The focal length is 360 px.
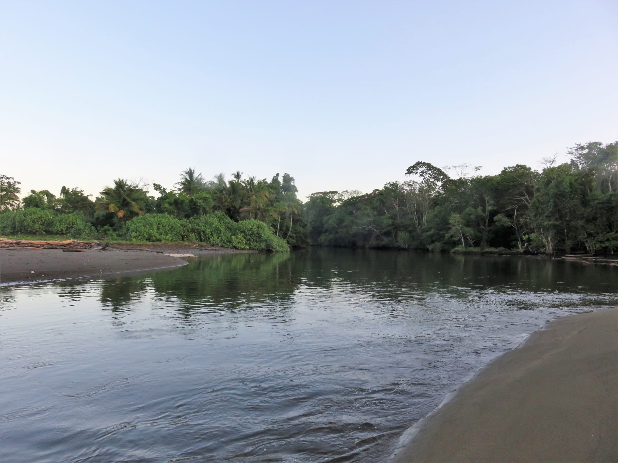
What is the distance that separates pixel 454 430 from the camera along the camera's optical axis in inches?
149

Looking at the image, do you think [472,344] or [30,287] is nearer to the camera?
[472,344]

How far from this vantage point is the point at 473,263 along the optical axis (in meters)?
33.1

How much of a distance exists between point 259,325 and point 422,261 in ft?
97.3

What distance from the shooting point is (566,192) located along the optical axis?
37.4 metres

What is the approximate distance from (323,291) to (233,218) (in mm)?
41822

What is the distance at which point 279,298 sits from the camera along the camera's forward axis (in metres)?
13.9

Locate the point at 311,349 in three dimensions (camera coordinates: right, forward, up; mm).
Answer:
(57, 7488, -2436)

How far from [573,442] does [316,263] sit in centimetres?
3011

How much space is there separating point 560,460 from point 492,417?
102cm

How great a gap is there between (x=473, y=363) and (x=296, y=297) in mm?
8341

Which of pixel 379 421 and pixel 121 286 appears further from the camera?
pixel 121 286

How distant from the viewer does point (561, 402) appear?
391 cm

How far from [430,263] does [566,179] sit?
1795 centimetres

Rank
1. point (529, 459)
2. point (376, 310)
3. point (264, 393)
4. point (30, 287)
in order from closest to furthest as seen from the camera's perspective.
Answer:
point (529, 459), point (264, 393), point (376, 310), point (30, 287)

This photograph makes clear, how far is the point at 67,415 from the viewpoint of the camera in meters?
4.62

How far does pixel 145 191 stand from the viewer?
5216cm

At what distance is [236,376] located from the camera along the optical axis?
597 centimetres

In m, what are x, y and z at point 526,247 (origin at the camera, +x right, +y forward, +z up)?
(27.92, 46.56, -2.09)

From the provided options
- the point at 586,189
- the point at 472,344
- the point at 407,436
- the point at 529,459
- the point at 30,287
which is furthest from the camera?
the point at 586,189

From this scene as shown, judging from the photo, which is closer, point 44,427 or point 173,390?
point 44,427

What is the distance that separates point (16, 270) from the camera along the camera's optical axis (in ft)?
55.0

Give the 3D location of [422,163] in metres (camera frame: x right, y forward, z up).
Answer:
(20.48, 65.25, 12.31)
